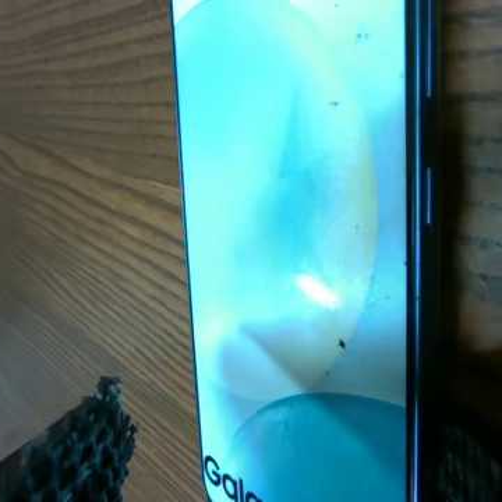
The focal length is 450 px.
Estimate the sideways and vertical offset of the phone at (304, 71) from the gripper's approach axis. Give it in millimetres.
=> Right 4 millimeters; up 66 millimeters
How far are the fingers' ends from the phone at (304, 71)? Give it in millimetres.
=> Roughly 72 millimeters
